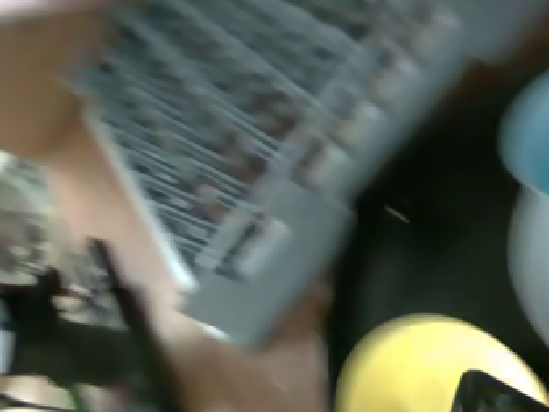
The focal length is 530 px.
- the spot at column 241, row 403 depth value (inches): 19
- the rack at column 335, row 91 depth value (inches): 15
- the spot at column 441, row 407 depth value (inches): 14
